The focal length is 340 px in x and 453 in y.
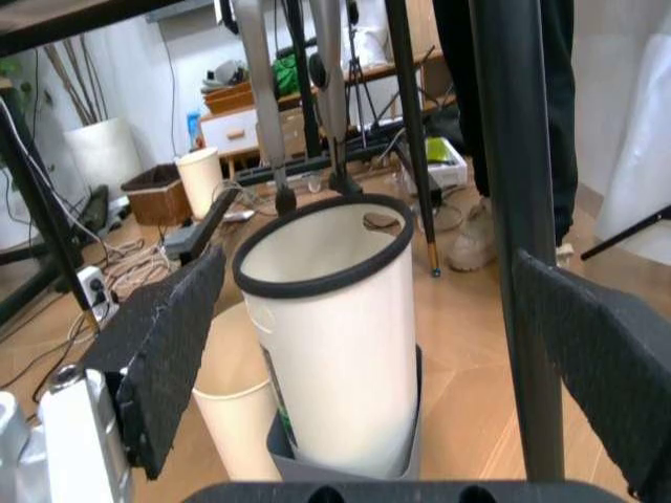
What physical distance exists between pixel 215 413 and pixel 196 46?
242.6cm

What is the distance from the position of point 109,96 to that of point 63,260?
162.6cm

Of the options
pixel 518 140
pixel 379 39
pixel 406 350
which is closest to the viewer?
pixel 518 140

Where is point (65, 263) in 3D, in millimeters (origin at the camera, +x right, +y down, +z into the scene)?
(-1092, 43, 1395)

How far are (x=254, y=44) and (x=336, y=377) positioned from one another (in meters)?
0.952

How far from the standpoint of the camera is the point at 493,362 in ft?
2.637

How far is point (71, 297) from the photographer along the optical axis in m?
1.641

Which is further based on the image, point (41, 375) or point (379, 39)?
point (379, 39)

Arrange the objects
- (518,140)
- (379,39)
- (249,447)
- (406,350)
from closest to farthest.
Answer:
(518,140) < (406,350) < (249,447) < (379,39)

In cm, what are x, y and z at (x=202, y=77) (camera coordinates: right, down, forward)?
(-93.8, -95.4, 250.3)

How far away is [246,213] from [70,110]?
1.883 meters

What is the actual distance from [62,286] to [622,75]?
7.861ft

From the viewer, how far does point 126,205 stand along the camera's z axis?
96.40 inches

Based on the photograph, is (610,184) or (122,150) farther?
(122,150)

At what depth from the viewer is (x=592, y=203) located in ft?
3.898

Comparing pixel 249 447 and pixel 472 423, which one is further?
pixel 472 423

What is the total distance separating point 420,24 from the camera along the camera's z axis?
2.053 meters

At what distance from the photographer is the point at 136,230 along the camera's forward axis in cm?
218.8

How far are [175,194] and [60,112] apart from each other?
4.825 ft

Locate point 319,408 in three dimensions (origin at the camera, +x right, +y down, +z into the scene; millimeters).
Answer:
(-13, 134, 383)

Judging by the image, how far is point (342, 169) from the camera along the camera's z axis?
1328 millimetres

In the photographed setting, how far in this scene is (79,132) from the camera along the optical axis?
7.331ft

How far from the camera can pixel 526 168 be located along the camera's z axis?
25.1cm
